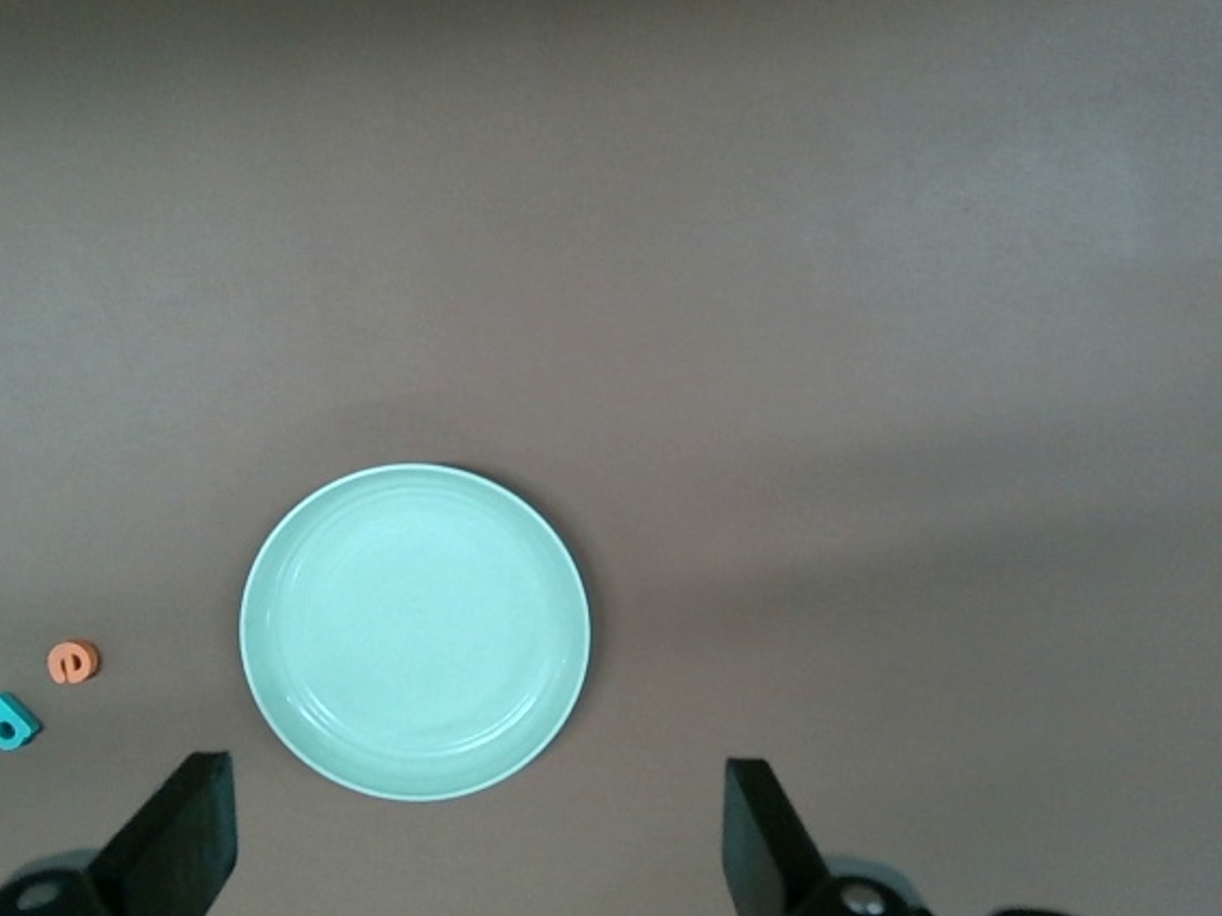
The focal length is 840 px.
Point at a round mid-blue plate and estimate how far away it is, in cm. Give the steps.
Pixel: (414, 615)
Opposite edges: (242, 631), (589, 631)
Span in pixels = 589 - 242 = 347 px
Actual span: about 19.8 cm
Depth = focal length * actual span / span in pixels = 840 * 19.8 / 347 = 47.9 cm
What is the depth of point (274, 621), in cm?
48.6
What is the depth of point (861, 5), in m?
0.459
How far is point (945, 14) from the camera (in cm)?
46.0
